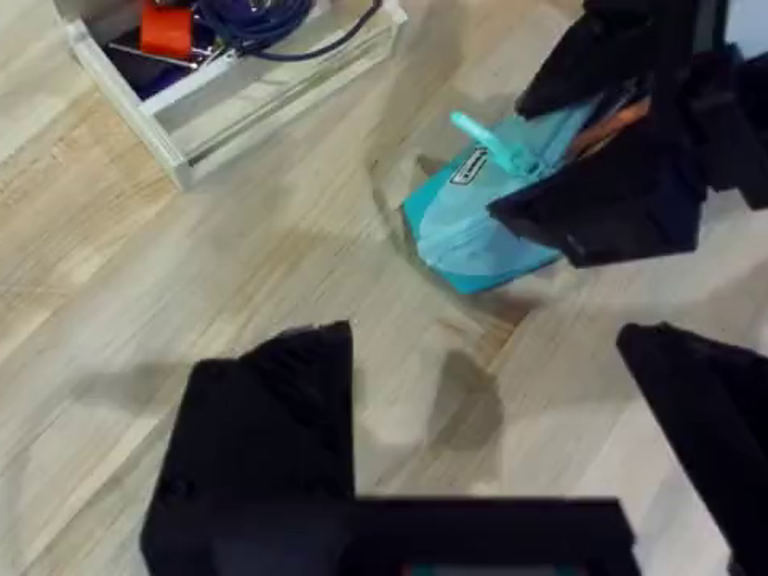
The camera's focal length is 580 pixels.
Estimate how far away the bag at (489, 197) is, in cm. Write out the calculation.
Actual size: about 11.6 cm
Edges: (464, 294), (512, 115)
Apparent size = sqrt((512 - 464)^2 + (294 - 115)^2) = 185 px
Depth = focal length * actual size / apparent size = 580 * 11.6 / 185 = 36.4 cm
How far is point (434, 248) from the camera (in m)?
0.35
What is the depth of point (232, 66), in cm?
35.6
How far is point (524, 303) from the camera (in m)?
0.40
